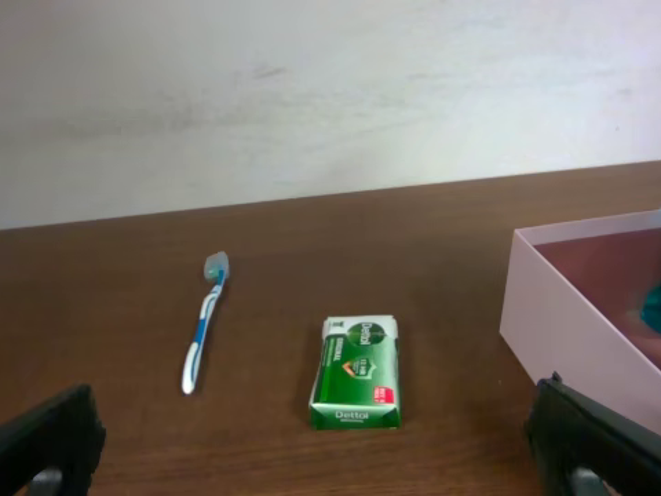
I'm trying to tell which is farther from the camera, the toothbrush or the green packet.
the toothbrush
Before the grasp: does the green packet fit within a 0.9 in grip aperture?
no
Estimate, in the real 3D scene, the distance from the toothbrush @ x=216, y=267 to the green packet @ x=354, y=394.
9.3 in
